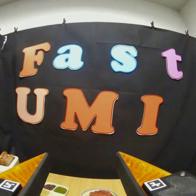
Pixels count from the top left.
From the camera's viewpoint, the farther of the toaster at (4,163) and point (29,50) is point (29,50).
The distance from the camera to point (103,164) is 80.7 cm.
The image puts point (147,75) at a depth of 81.0 cm.
